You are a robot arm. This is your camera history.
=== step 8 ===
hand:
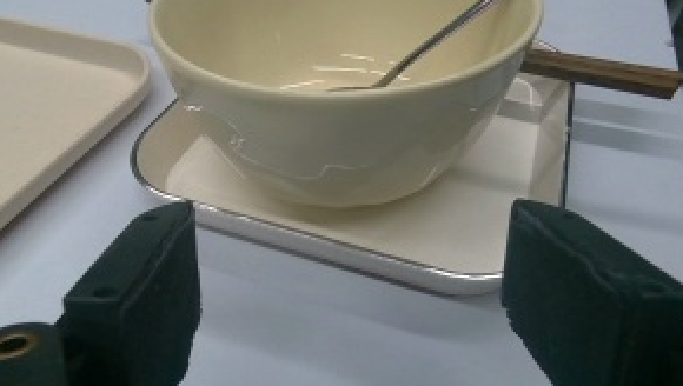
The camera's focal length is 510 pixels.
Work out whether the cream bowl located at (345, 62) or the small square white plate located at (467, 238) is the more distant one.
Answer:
The cream bowl
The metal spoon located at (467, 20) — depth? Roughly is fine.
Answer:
0.18 metres
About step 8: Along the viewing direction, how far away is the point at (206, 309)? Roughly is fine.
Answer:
0.16 metres
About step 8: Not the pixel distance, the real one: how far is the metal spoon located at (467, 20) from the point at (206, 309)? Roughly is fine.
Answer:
0.13 metres
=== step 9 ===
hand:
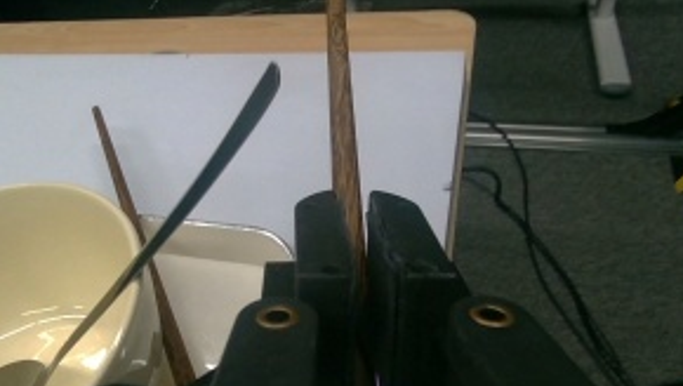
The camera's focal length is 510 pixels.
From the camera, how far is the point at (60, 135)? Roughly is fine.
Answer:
0.33 metres
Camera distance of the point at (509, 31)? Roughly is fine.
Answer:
1.61 metres
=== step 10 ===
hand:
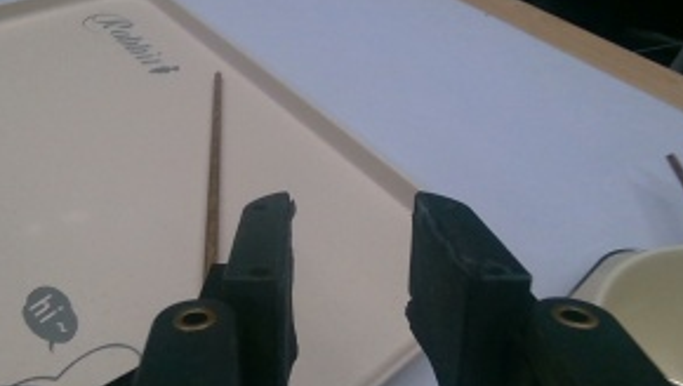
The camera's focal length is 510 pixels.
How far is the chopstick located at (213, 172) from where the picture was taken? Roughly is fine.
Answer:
0.28 metres
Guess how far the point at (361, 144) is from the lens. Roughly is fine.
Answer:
0.30 metres
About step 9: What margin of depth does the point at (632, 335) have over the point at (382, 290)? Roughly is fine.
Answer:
0.82 metres
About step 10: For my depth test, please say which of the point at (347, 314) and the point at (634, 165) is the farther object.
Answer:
The point at (634, 165)
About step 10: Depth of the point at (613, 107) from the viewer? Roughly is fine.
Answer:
0.38 metres
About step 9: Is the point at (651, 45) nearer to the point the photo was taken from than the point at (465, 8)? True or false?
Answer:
True
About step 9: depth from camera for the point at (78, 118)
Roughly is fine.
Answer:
0.34 metres
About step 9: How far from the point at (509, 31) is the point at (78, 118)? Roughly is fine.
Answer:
1.51 metres
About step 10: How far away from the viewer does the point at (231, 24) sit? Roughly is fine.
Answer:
0.40 metres
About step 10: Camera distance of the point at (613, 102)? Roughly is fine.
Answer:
0.39 metres
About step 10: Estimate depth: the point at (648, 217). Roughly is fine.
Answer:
0.31 metres
